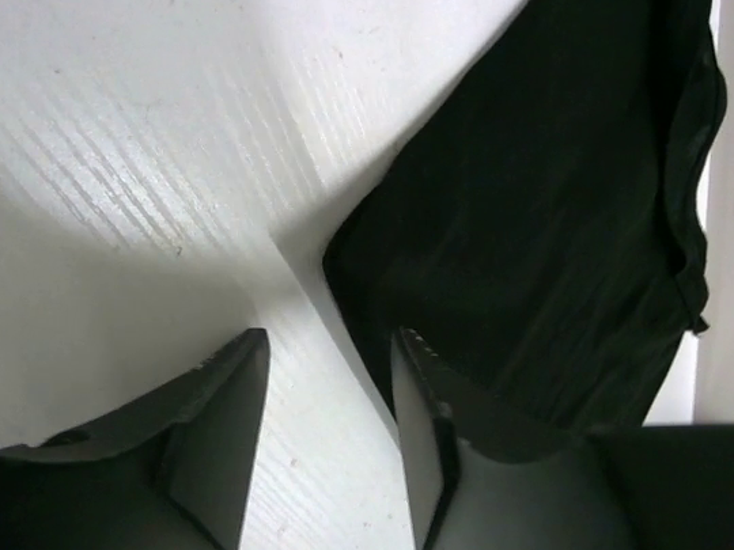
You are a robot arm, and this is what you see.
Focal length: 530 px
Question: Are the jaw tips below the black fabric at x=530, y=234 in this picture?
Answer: yes

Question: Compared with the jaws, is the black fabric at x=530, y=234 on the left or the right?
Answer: right

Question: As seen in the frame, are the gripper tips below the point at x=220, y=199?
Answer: yes

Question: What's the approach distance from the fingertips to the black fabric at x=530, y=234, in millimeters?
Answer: 92 mm

